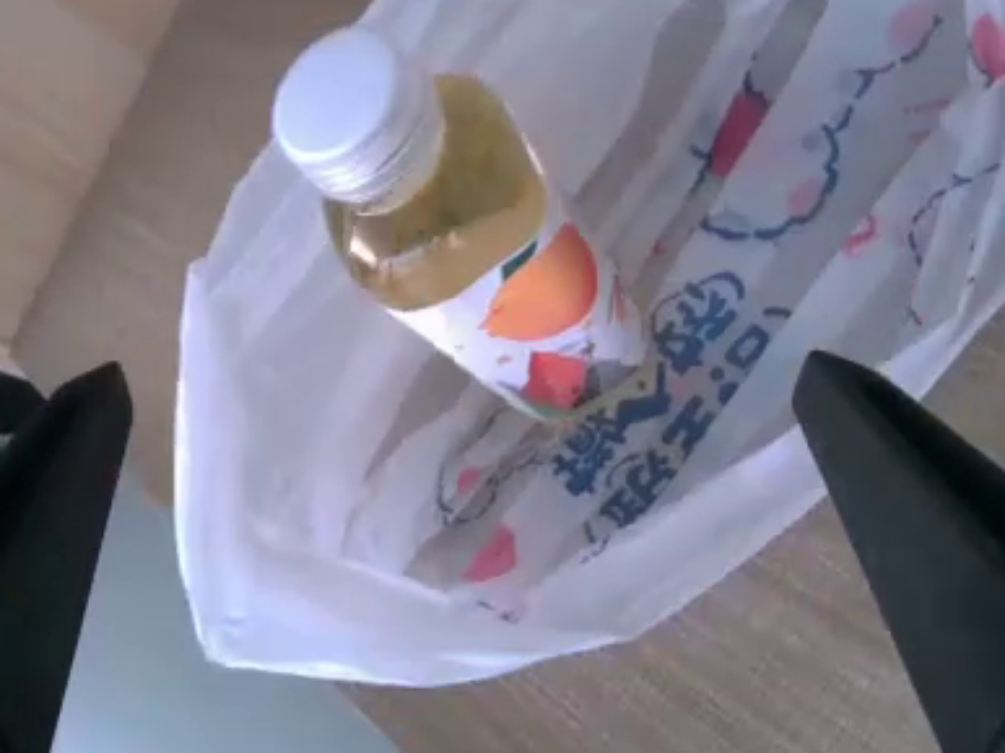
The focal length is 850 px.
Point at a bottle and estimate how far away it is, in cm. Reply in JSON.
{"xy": [458, 237], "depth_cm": 22.6}
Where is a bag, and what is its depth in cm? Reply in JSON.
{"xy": [816, 133], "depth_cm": 31.5}
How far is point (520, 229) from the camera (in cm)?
23.8
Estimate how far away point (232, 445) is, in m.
0.29
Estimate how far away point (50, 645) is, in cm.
9.4
